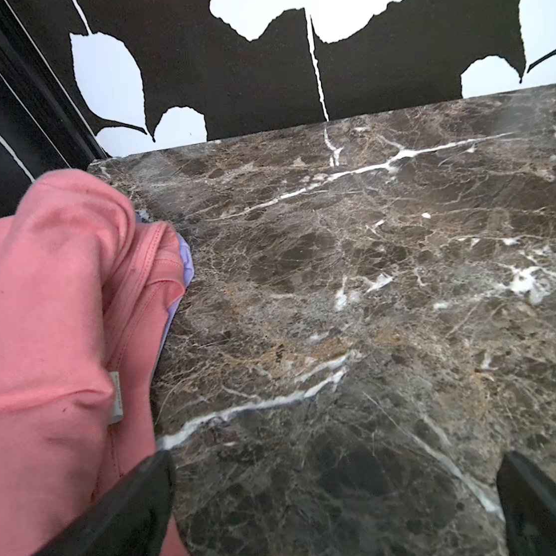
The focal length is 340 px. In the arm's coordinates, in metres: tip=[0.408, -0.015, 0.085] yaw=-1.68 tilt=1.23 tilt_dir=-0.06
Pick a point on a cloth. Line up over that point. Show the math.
Cloth: at (1, 316)
Where the gripper would land: (348, 517)
Gap right in the picture ≈ -0.147 m
Gap up in the picture ≈ 0.062 m
Picture right, in the arm's axes = (cos(yaw), sin(yaw)) = (cos(-1.68), sin(-1.68)) = (-0.109, -0.994)
Picture up, in the arm's axes = (-sin(yaw), cos(yaw)) = (0.994, -0.109)
Move = gap right · picture right + gap up · picture up = -0.147 · (-0.109, -0.994) + 0.062 · (0.994, -0.109) = (0.078, 0.139) m
Goal = tip + move = (0.408, -0.015) + (0.078, 0.139) = (0.486, 0.124) m
Distance to move = √(0.078² + 0.139²) = 0.159 m
Lined up to begin with (within 0.02 m)? 0.159 ≥ 0.02, so no
